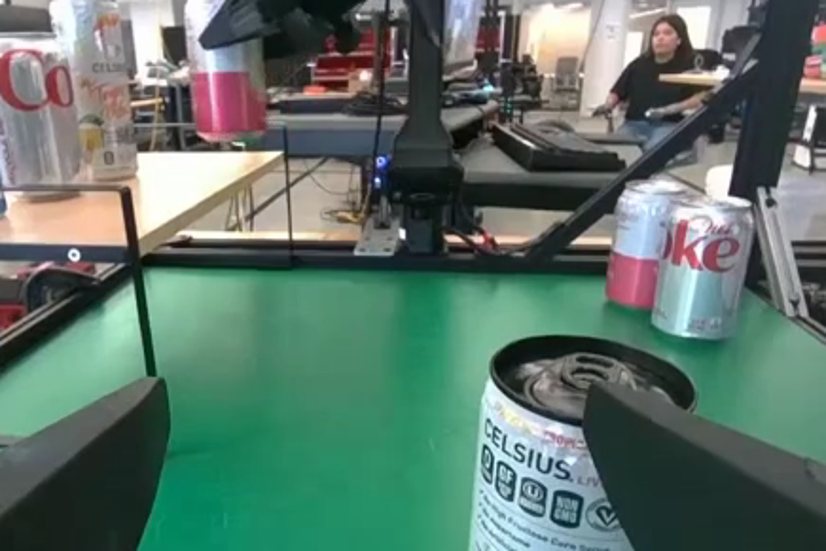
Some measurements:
the silver canned beverage located at (21, 59) vs the Diet Coke can located at (707, 247) nearer = The silver canned beverage.
longest side of the Diet Coke can located at (707, 247) = 12.1 cm.
